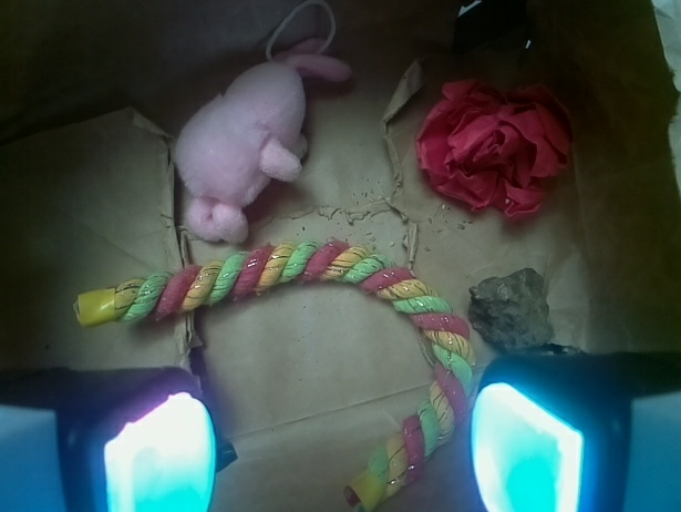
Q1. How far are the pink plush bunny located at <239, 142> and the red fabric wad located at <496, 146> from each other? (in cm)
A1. Around 9.8cm.

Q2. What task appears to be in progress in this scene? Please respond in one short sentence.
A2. The open gripper appears to be positioned over assorted objects, possibly in order to pick one up.

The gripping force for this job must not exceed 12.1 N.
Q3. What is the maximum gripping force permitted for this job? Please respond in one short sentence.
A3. The maximum permitted gripping force is 12.1 N.

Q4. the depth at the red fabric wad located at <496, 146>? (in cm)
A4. About 13.9cm.

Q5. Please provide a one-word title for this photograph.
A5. Assortment

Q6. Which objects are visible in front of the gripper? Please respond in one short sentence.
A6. A pink plush toy, a crumpled red wad, a multicoloured twisted rope and a grey rock-like lump are visible.

